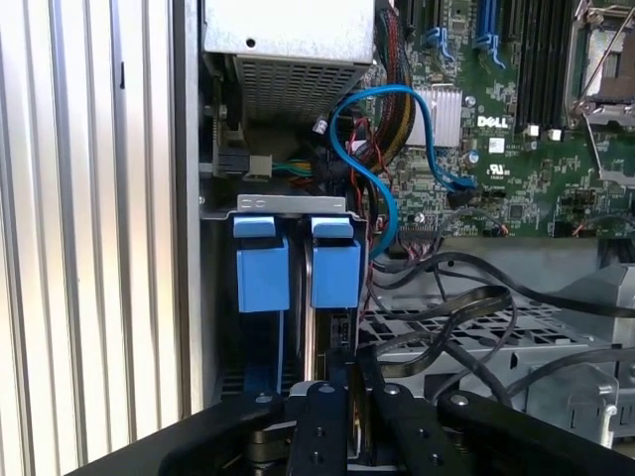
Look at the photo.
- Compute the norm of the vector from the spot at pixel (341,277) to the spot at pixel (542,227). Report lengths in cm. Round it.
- 25 cm
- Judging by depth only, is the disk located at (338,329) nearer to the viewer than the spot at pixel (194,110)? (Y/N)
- N
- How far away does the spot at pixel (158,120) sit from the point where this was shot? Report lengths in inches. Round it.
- 11 in
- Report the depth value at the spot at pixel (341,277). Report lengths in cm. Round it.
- 17 cm
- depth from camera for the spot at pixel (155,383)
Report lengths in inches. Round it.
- 12 in
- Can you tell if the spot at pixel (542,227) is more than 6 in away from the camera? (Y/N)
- Y
